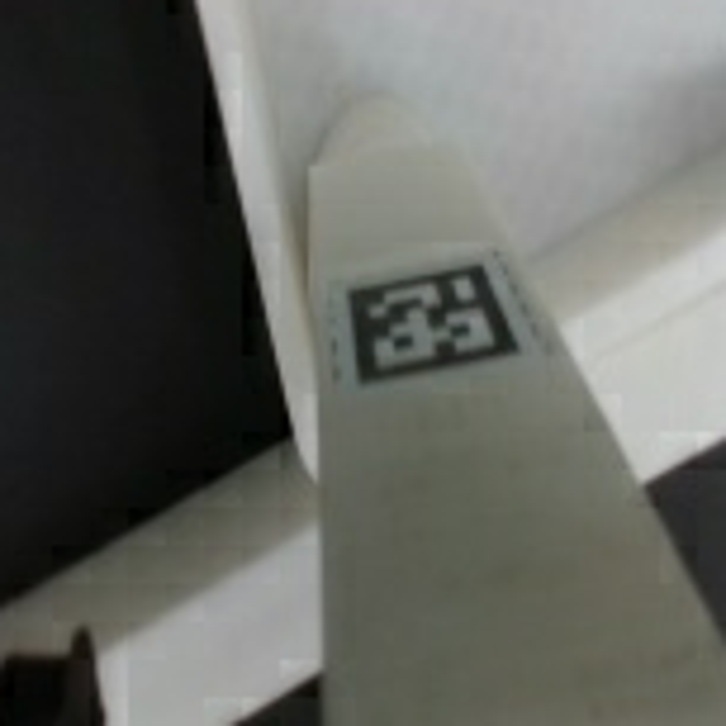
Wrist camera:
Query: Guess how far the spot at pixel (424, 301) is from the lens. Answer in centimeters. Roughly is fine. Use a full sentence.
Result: The spot at pixel (424, 301) lies at roughly 10 cm from the camera.
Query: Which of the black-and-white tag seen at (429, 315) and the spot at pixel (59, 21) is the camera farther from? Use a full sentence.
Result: Of the black-and-white tag seen at (429, 315) and the spot at pixel (59, 21), the more distant from the viewpoint is the spot at pixel (59, 21).
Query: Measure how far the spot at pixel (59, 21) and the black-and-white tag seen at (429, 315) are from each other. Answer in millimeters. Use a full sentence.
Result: Going straight from the spot at pixel (59, 21) to the black-and-white tag seen at (429, 315) covers 107 mm.
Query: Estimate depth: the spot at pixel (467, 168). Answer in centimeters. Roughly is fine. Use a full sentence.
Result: The distance between the lens and the spot at pixel (467, 168) is 14 cm.
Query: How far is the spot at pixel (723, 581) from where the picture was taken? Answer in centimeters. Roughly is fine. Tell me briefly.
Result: The spot at pixel (723, 581) sits 21 cm from the camera.
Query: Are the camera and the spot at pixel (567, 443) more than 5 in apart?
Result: No
